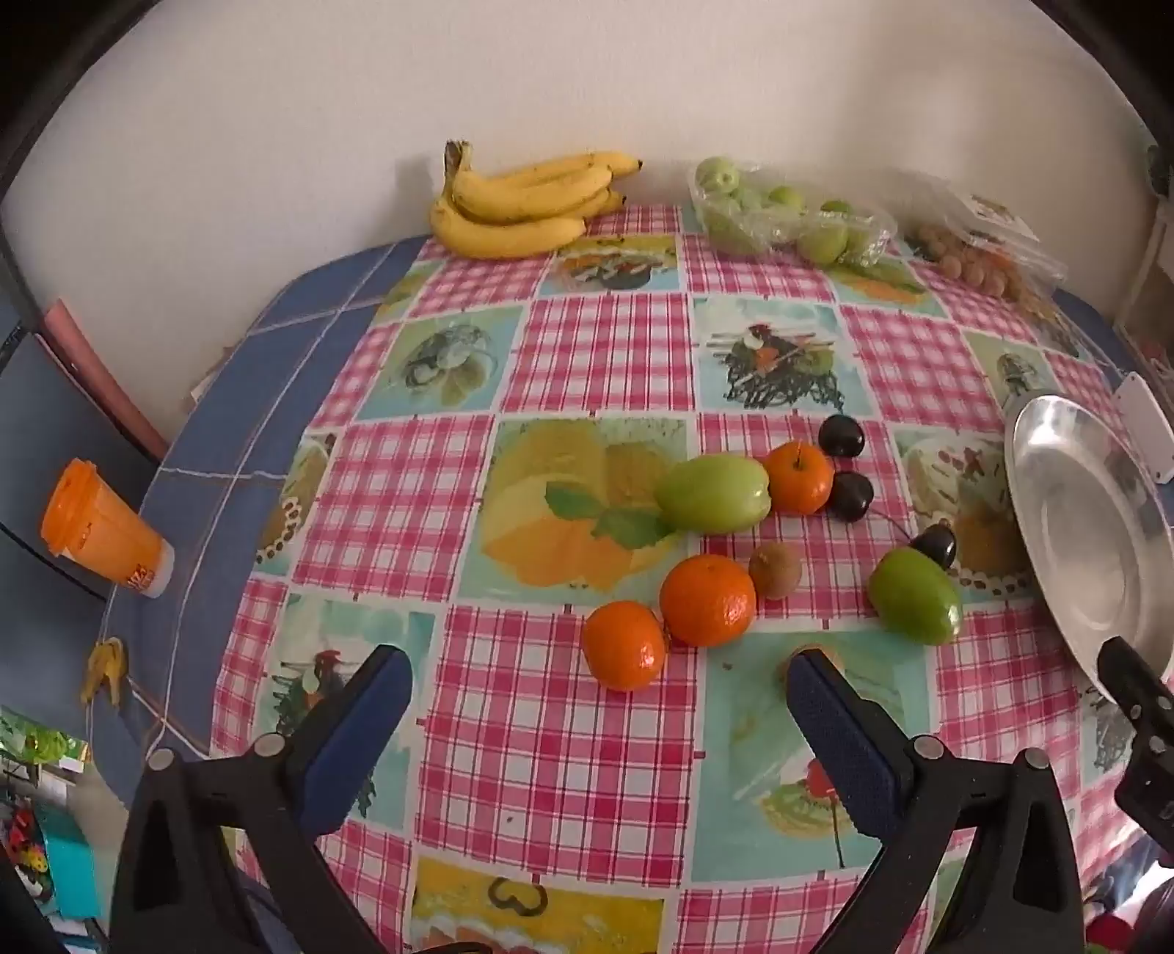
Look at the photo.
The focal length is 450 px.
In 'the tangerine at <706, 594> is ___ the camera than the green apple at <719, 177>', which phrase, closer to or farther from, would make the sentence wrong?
farther from
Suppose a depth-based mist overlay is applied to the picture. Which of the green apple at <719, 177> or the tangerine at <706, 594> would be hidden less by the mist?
the tangerine
